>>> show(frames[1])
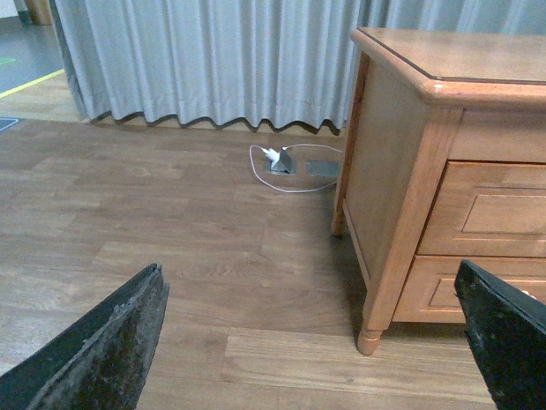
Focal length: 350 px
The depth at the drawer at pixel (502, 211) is 46.0 cm.
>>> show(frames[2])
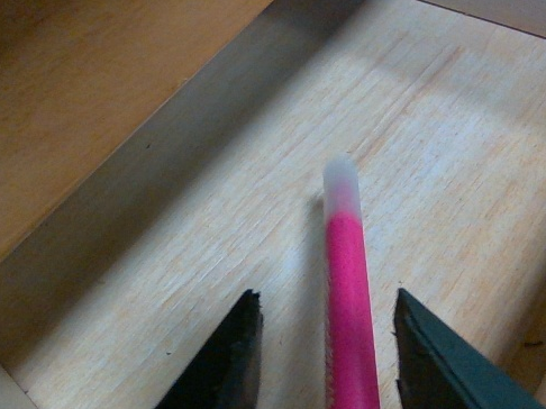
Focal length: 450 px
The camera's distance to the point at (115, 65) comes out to 12.3 cm.
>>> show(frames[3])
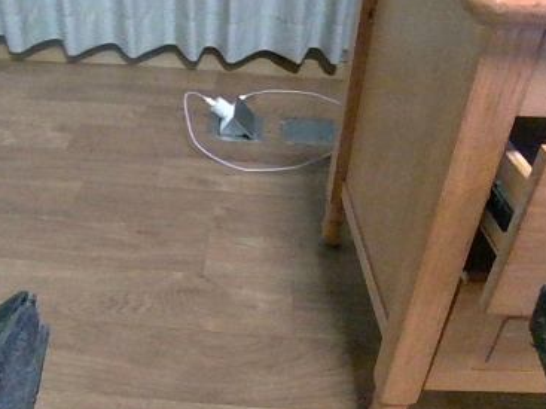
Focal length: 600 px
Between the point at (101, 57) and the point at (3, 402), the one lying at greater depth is the point at (101, 57).
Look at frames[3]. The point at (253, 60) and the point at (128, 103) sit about 42.3 cm from each other.
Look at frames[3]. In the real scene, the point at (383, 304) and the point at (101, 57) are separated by 123.2 cm, point to point.
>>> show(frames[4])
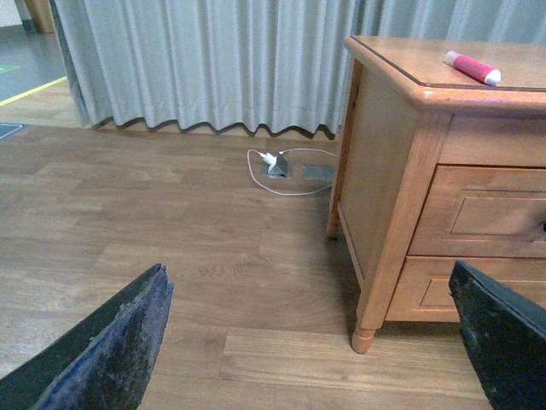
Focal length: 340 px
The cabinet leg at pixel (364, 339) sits 63.2 cm from the camera.
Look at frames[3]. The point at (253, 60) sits 164.9 cm from the camera.
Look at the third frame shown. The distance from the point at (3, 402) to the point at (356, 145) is 77.0 cm.
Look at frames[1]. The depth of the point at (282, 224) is 101.7 cm.
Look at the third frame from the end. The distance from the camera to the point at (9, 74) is 10.2 cm.
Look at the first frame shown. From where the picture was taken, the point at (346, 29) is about 136.6 cm away.
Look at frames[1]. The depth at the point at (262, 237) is 96.5 cm.
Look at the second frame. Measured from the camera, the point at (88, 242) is 25.0 cm away.
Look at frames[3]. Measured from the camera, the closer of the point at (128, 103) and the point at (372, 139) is the point at (372, 139).
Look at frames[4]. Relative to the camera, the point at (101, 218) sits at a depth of 101.8 cm.
